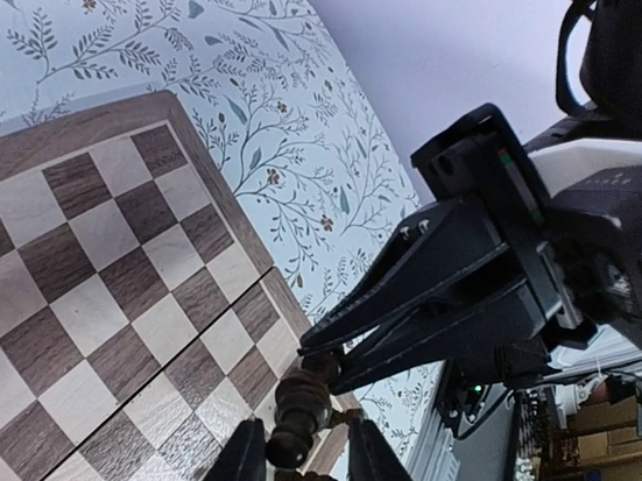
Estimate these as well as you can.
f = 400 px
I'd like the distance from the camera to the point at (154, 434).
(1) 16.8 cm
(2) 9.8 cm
(1)
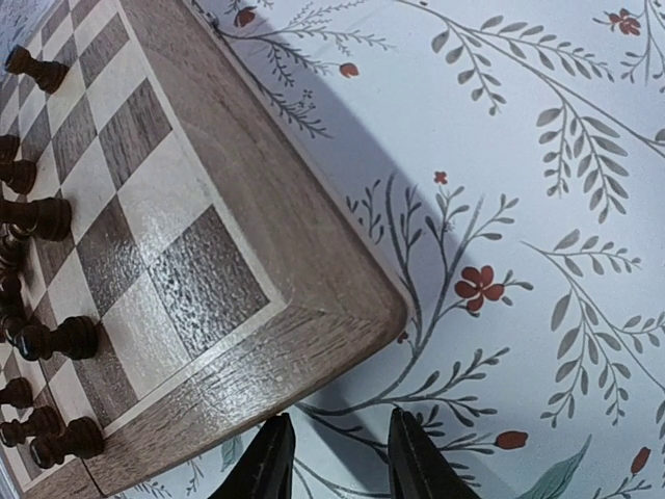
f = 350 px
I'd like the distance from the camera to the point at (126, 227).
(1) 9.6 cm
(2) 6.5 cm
(1)
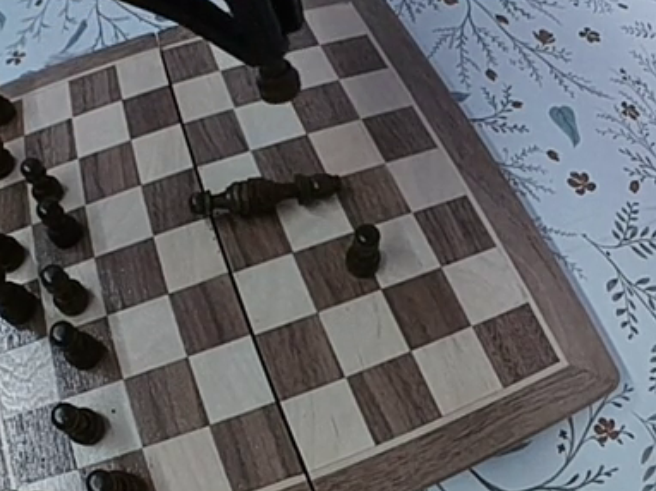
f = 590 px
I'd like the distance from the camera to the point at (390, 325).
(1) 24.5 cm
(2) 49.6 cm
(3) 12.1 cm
(1)
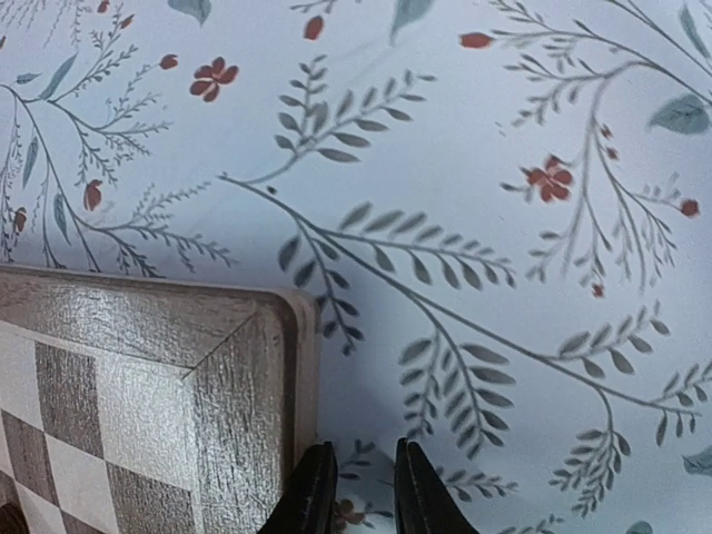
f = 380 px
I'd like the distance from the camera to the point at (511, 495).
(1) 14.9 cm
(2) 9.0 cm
(2)
